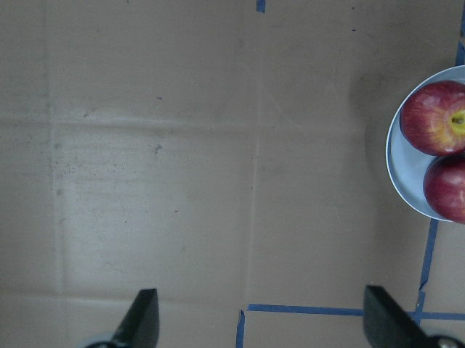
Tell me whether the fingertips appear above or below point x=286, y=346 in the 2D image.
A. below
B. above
B

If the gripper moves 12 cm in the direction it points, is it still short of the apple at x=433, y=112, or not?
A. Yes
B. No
A

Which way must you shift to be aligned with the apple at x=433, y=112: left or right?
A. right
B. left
A

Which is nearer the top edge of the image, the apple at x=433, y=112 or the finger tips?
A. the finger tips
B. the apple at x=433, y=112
B

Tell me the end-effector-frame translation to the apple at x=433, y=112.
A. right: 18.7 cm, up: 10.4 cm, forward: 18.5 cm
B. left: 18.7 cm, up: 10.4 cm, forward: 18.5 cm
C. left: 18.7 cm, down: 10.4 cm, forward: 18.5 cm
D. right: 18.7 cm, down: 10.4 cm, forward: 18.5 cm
A

